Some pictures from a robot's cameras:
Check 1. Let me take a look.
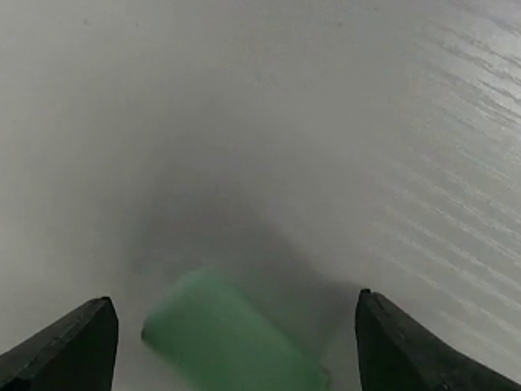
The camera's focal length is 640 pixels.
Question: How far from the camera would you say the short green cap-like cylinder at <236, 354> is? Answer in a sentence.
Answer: The short green cap-like cylinder at <236, 354> sits about 14.1 cm away.

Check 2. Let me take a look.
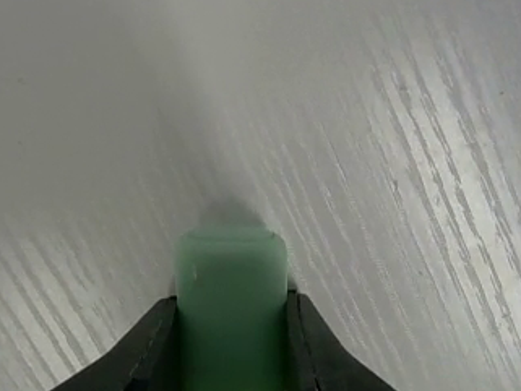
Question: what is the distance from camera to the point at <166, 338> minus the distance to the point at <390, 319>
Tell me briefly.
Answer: Something like -3.4 cm.

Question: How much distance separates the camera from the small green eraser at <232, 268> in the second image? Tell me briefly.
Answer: 13.3 cm from the camera.

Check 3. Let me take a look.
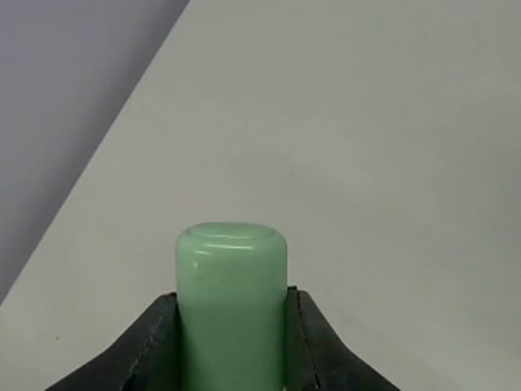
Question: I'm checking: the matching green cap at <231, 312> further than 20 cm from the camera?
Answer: no

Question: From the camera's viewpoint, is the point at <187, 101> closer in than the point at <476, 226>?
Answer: no

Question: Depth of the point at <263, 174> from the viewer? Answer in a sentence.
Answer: I'd say 44.0 cm.

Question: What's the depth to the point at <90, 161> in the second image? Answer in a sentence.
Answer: It's about 14.2 cm away.

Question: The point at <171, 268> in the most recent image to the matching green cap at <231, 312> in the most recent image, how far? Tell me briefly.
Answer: roughly 32.6 cm

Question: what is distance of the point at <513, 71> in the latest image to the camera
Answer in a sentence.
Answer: The point at <513, 71> in the latest image sits about 35.4 cm away.

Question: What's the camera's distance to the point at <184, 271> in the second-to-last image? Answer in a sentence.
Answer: It's roughly 13.4 cm from the lens.

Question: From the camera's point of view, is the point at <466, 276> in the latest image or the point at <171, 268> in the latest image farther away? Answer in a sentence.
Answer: The point at <171, 268> in the latest image is farther.

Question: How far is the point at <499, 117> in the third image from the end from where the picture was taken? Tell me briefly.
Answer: 14.0 cm, roughly.

